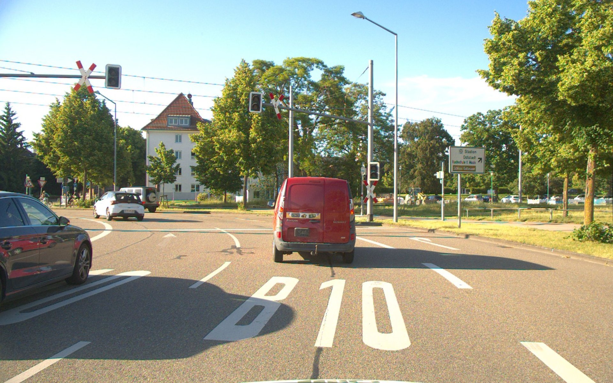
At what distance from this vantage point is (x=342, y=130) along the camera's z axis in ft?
182

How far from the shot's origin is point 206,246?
13.7 meters

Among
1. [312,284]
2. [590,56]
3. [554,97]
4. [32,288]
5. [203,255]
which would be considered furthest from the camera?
[554,97]

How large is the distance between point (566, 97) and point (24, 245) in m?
14.5

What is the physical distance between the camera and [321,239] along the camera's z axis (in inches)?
403

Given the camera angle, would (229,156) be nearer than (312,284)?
No

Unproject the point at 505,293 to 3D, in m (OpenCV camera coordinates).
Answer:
(2.99, 1.55, 7.96)

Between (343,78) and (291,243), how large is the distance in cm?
3911

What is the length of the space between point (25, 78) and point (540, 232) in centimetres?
2148

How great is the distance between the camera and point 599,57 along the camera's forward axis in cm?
1520

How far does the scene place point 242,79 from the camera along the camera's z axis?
1613 inches

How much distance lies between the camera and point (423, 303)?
7193 millimetres

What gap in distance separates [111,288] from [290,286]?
2700 mm

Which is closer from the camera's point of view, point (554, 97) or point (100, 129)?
point (554, 97)

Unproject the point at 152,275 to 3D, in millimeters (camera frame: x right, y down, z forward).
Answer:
(-2767, 1442, 8943)

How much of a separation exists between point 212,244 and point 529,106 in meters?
11.6

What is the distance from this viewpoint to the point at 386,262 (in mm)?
11318

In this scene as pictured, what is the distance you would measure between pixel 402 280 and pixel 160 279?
13.5 ft

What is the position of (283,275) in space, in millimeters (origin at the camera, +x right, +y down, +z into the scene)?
(-508, 1502, 9334)

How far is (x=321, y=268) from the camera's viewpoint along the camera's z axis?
10.3 meters

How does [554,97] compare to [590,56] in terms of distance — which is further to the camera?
[554,97]

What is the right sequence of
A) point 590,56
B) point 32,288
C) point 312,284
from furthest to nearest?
point 590,56 → point 312,284 → point 32,288

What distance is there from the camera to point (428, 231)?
70.7ft
